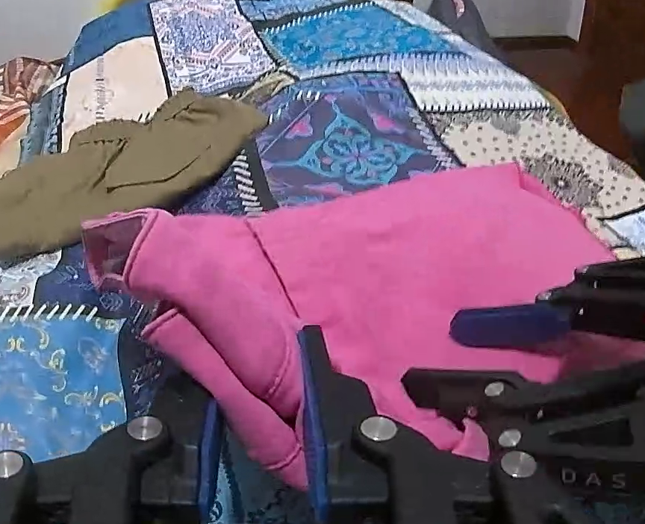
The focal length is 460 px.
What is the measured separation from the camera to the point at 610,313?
0.166 metres

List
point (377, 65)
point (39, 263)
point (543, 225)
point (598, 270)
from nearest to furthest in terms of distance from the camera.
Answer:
point (598, 270), point (543, 225), point (39, 263), point (377, 65)

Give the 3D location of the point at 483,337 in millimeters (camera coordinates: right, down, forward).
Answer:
(75, 35, 204)

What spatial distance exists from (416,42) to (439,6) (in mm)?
1326

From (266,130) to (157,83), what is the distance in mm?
305

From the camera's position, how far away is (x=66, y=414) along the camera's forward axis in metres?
0.253

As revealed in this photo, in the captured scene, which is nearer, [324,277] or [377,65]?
[324,277]

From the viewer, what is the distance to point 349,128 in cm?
45.2

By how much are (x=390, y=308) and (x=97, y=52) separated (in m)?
0.742

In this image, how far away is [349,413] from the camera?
3.54 inches

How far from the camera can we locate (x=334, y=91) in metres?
0.483

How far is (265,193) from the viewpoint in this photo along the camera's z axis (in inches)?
15.06

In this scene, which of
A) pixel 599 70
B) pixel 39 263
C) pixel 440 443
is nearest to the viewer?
pixel 440 443

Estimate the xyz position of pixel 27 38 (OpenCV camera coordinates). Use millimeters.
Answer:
(-1056, -806, 1263)

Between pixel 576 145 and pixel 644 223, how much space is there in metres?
0.149

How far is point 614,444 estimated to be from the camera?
103 mm

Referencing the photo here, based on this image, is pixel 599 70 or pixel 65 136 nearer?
pixel 65 136

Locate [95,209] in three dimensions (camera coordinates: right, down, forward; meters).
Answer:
(-0.218, -0.049, 0.403)

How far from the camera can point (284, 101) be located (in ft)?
1.534

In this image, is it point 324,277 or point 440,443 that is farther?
point 324,277

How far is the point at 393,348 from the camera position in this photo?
20.3cm

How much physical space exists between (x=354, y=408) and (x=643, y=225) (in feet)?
1.505

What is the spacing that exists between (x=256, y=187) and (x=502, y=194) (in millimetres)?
202
